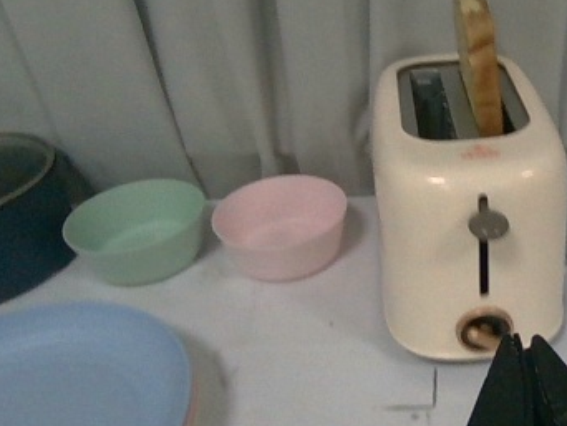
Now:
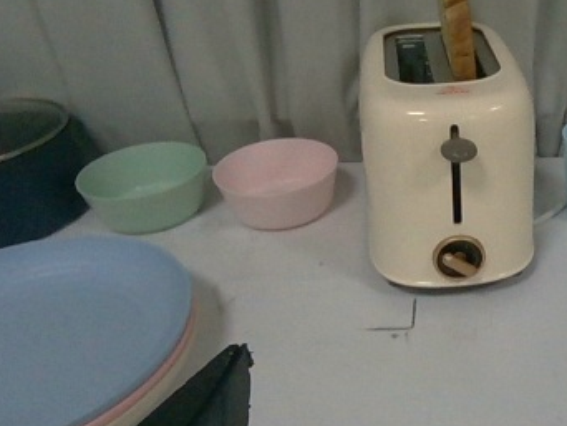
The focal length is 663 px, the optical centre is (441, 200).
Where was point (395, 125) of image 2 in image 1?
[415, 191]
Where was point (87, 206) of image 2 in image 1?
[75, 254]
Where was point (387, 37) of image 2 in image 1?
[400, 73]
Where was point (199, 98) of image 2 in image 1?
[196, 132]
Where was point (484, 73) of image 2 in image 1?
[512, 126]
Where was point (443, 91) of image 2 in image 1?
[468, 152]
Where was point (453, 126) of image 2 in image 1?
[481, 197]
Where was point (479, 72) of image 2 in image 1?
[507, 123]
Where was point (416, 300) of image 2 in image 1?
[437, 371]
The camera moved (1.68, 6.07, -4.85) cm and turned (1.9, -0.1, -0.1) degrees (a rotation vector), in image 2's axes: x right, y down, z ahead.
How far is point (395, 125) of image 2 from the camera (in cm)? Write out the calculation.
In image 1: (415, 191)
Lens distortion: small
Corrected for the turn = (415, 191) rotated by (-1.9, 0.1, 0.1) degrees = (416, 213)
Shift in y = 213 - 125 = 88 px
Pixels from centre = 213 - 200 = 13 px
Depth = (focal length * move down - pixels from centre * move ahead) / shift = (663 * 6.07 - 13 * (-4.85)) / 88 = (4024.41 - (-63.05)) / 88 = 4087.46 / 88 = 46.4 cm
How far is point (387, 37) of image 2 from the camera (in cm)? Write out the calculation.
In image 1: (400, 73)
Lens distortion: small
Corrected for the turn = (400, 73) rotated by (-1.9, 0.1, 0.1) degrees = (402, 96)
Shift in y = 96 - 37 = 59 px
Pixels from centre = 96 - 200 = -104 px
Depth = (focal length * move down - pixels from centre * move ahead) / shift = (663 * 6.07 - (-104) * (-4.85)) / 59 = (4024.41 - 504.4) / 59 = 3520.01 / 59 = 59.7 cm
